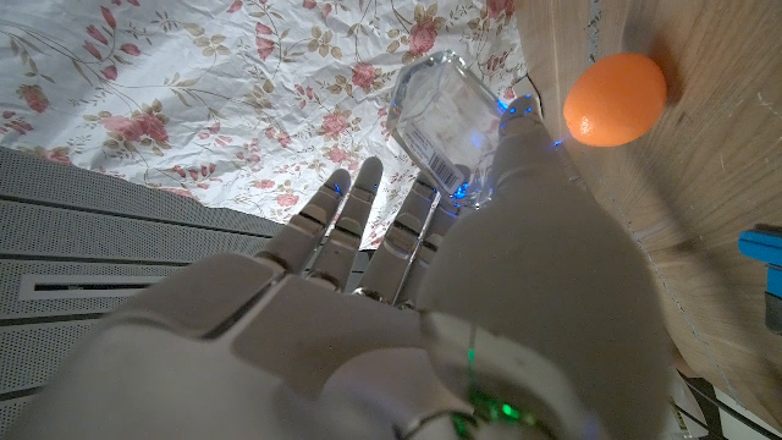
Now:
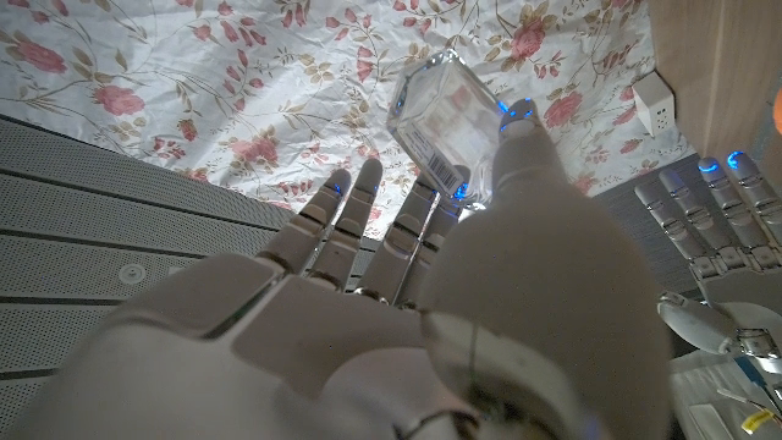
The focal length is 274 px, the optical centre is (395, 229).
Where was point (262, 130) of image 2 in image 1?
[144, 104]
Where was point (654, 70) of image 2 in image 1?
[526, 75]
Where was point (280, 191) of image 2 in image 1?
[175, 176]
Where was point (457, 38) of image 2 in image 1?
[359, 27]
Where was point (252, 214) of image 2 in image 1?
[144, 205]
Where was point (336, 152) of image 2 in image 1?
[241, 133]
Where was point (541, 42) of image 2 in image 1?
[434, 40]
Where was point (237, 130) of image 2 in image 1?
[109, 103]
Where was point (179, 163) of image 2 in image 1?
[23, 139]
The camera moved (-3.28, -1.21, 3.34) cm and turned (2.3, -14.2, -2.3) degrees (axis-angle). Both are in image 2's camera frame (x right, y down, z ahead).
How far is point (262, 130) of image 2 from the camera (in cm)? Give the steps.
Match in image 1: (144, 104)
Lens distortion: small, but non-square pixels can throw off triangulation
Depth ≈ 55.1 cm
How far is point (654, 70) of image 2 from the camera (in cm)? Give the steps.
Match in image 1: (526, 75)
Lens distortion: small, but non-square pixels can throw off triangulation
Depth ≈ 59.6 cm
